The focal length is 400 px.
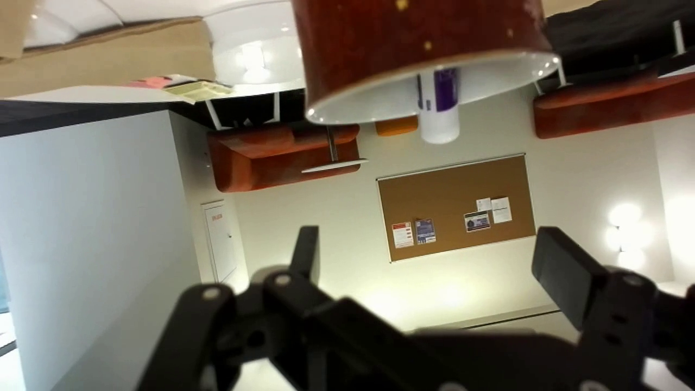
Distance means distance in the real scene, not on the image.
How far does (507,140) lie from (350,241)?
2.214 metres

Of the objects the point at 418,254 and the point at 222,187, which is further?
the point at 418,254

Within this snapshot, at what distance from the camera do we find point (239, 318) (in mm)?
109

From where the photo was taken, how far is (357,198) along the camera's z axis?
15.389 ft

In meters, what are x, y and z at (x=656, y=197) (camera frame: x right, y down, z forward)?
(3.664, 0.021, 4.781)

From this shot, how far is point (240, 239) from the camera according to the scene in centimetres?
462.9

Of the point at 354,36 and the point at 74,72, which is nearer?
the point at 354,36

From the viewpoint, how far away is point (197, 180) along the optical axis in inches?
140.59

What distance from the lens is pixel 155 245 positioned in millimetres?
3223

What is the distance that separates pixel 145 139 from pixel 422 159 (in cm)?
290.0

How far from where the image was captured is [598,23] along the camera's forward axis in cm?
317.4

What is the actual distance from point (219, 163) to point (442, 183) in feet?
8.349

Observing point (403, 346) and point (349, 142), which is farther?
point (349, 142)

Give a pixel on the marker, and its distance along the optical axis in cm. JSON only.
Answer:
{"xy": [441, 103], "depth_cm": 17.5}

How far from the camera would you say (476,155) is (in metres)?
4.715

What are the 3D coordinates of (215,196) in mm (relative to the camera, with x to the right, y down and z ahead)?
(-1356, 1, 4004)

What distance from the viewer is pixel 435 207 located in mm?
4737

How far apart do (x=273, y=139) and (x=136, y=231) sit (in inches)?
53.43
